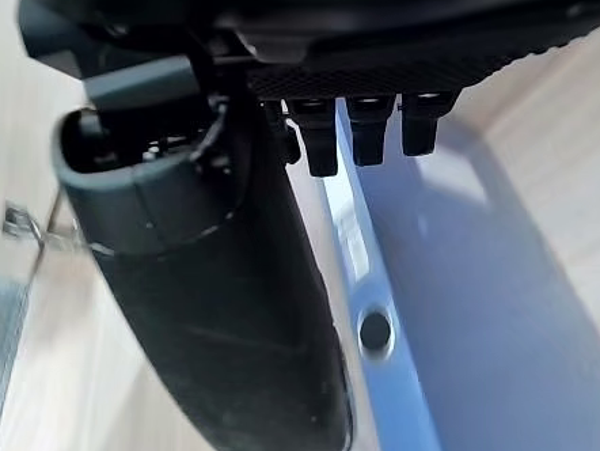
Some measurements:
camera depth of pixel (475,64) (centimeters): 6.6
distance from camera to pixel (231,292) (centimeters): 6.8
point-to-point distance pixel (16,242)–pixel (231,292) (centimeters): 43.1
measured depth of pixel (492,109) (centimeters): 35.7
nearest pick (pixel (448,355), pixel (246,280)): pixel (246,280)
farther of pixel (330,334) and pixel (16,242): pixel (16,242)
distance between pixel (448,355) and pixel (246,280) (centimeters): 11.5
